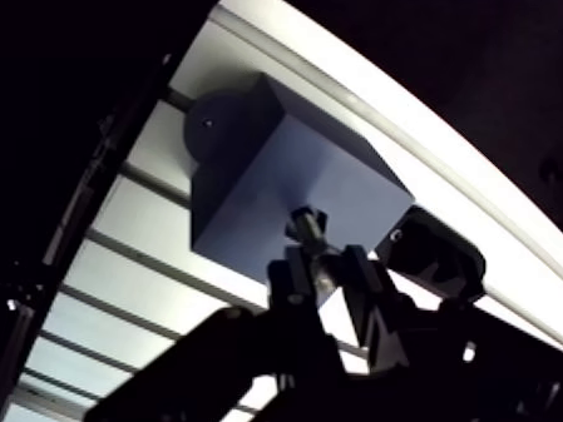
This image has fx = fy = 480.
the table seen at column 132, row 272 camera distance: 0.296 m
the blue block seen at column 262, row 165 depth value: 0.195 m
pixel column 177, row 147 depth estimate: 0.259 m
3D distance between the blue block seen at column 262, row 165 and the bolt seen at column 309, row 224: 0.031 m
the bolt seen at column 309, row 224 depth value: 0.200 m
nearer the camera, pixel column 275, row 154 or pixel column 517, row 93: pixel column 275, row 154
